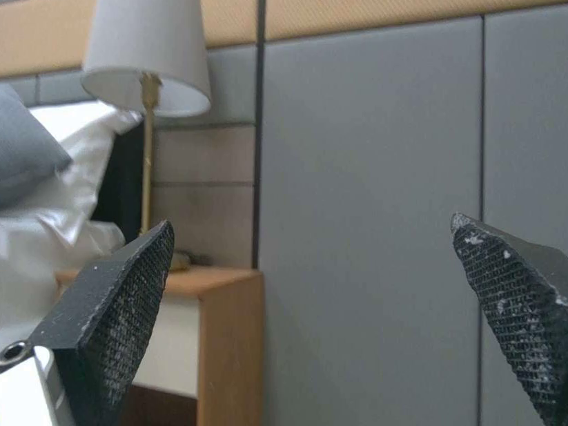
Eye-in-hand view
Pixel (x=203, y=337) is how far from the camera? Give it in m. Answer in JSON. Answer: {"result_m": 0.637}
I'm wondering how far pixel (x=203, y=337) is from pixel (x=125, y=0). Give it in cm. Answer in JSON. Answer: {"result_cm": 59.3}
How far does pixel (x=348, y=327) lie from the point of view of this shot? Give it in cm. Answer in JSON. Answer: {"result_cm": 86.9}
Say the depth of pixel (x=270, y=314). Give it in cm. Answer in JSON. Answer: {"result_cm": 92.2}
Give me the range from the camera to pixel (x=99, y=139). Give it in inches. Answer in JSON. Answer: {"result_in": 37.1}
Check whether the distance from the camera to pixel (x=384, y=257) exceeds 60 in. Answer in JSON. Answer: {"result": false}
